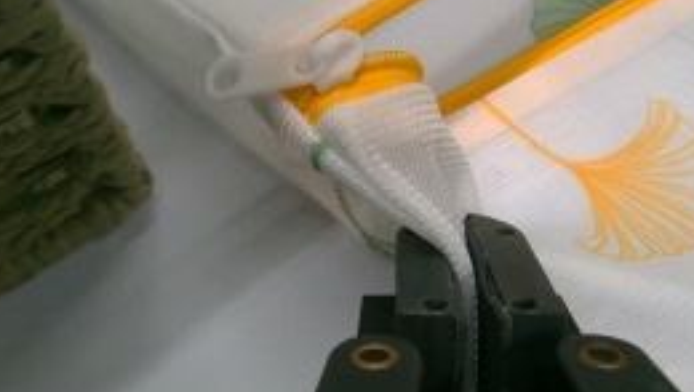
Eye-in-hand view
**Question:** Is pixel (x=291, y=73) less than 0.19 m away from where the picture was taken?
**Answer:** yes

**Question:** What is the true 3D distance from pixel (x=291, y=73) to pixel (x=588, y=315) in m?
**Answer:** distance from pixel (x=291, y=73) to pixel (x=588, y=315) is roughly 0.067 m

**Question:** Give me the depth of pixel (x=588, y=315). Measure in m.
**Answer:** Measured from the camera, pixel (x=588, y=315) is 0.102 m away.

**Question:** How far away from the viewer does pixel (x=81, y=244) sit in m?
**Answer:** Pixel (x=81, y=244) sits 0.111 m from the camera.

**Question:** I'm trying to tell which is farther from the camera, pixel (x=265, y=300) or pixel (x=377, y=153).
**Answer:** Out of pixel (x=265, y=300) and pixel (x=377, y=153), the one further from the camera is pixel (x=265, y=300).

**Question:** distance from camera to pixel (x=388, y=249) in m?
**Answer:** Looking through the camera, pixel (x=388, y=249) is about 0.104 m away.

**Question:** How far does the camera sit from pixel (x=57, y=358) in m?
**Answer:** Pixel (x=57, y=358) is at a depth of 0.104 m.

